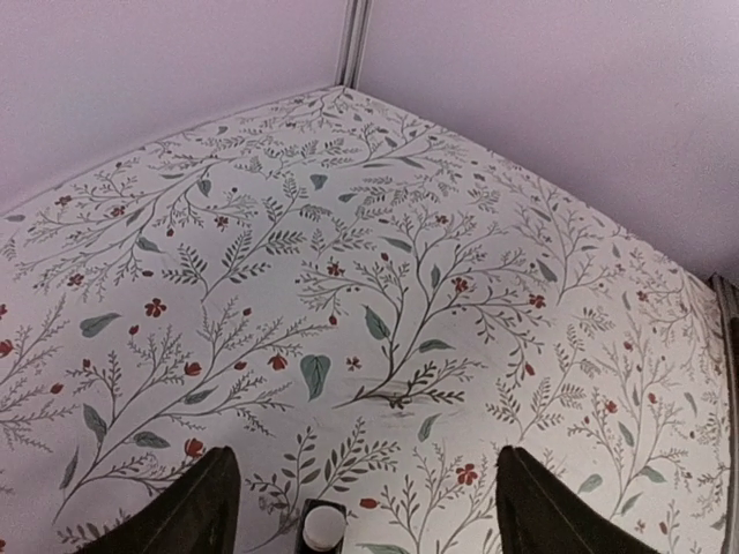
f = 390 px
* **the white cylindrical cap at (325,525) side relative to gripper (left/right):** left
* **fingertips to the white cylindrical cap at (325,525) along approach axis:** 1.0 centimeters
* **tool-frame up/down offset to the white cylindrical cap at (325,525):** 5.2 centimeters down
